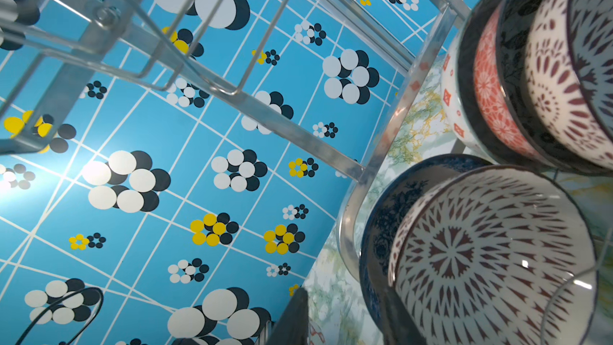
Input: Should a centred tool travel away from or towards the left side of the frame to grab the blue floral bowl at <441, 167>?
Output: away from
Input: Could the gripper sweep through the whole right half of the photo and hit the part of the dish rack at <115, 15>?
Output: no
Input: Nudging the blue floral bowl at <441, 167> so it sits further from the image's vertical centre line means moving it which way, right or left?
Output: right
